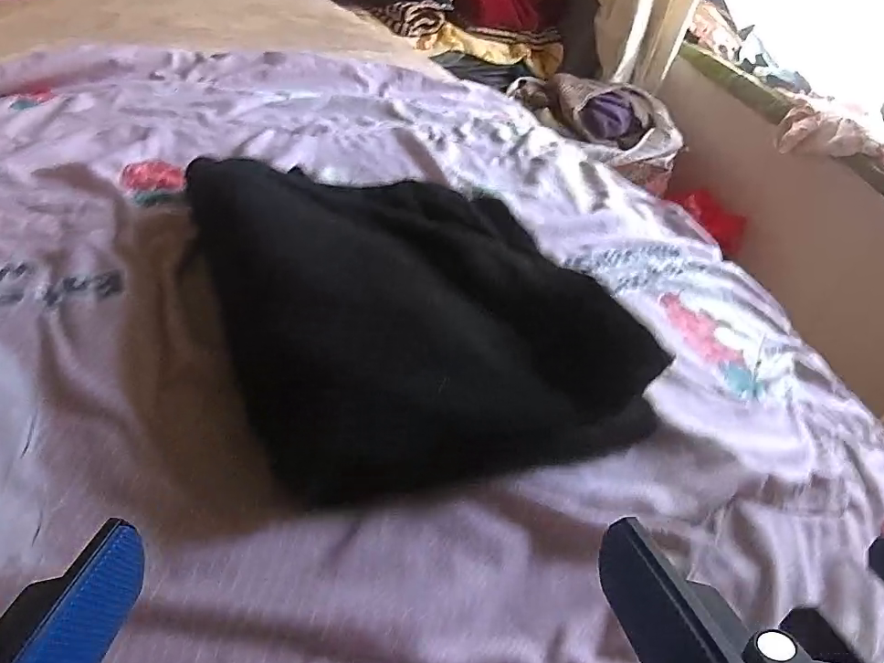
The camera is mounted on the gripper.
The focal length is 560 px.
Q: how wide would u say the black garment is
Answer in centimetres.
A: 17.2
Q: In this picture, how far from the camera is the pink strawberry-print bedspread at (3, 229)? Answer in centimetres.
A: 30.3
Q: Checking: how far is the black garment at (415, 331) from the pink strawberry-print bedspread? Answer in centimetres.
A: 27.9
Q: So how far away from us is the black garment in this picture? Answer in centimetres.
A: 22.7
